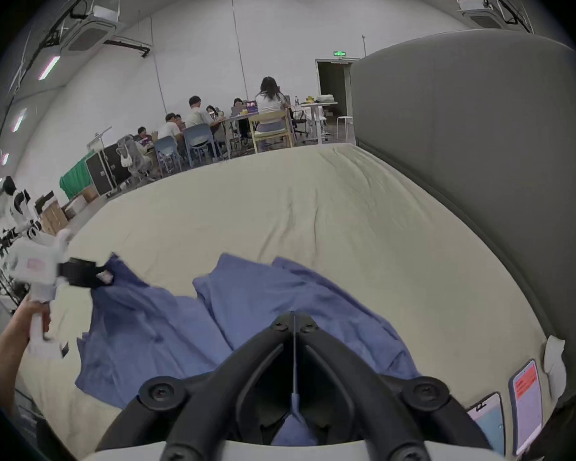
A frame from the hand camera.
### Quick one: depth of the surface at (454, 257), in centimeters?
28.4 centimeters

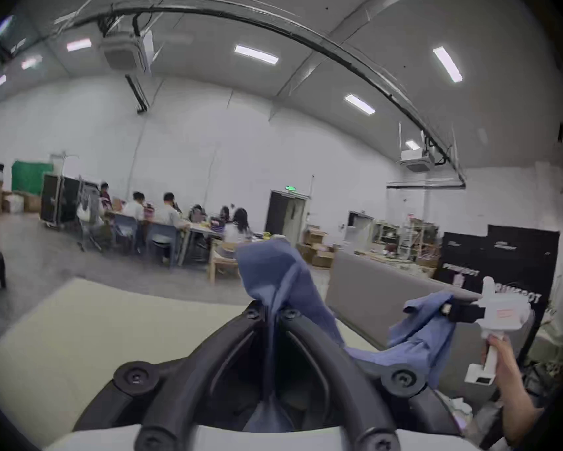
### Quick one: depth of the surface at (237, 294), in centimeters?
250.8 centimeters

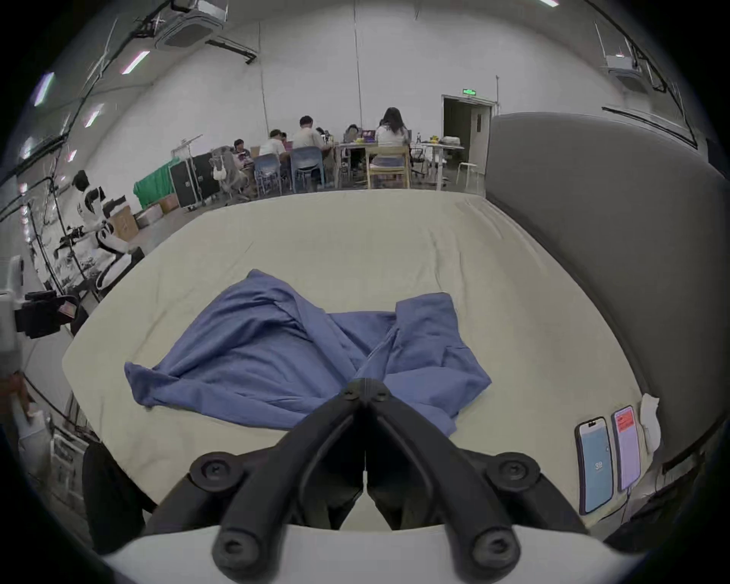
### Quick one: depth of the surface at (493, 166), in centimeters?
90.9 centimeters

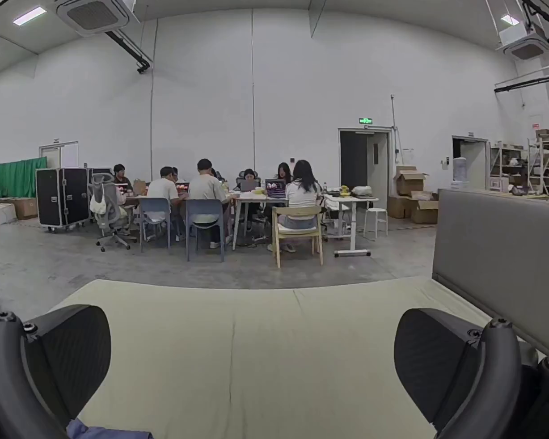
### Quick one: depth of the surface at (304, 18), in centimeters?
512.9 centimeters

